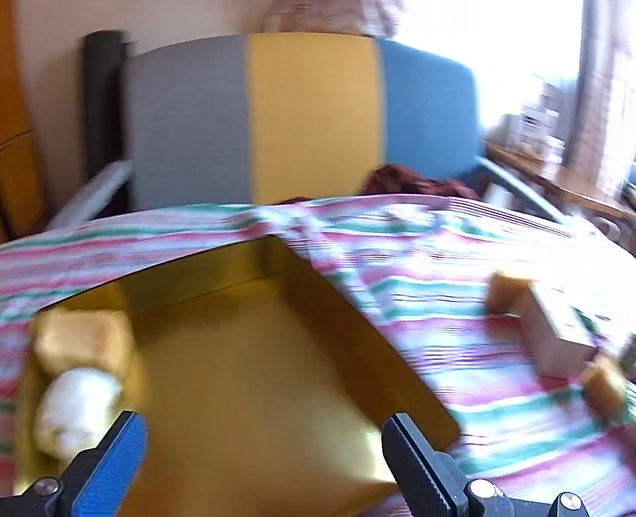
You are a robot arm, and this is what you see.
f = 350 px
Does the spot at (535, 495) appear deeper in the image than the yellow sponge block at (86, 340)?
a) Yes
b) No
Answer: b
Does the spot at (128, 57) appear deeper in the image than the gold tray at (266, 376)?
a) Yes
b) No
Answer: a
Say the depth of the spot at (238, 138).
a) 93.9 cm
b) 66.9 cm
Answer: a
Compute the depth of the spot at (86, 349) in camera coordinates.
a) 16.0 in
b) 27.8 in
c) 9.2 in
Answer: c
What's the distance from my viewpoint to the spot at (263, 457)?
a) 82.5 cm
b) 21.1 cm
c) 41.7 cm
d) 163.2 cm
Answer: b
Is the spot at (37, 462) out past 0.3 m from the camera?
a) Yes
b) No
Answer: b
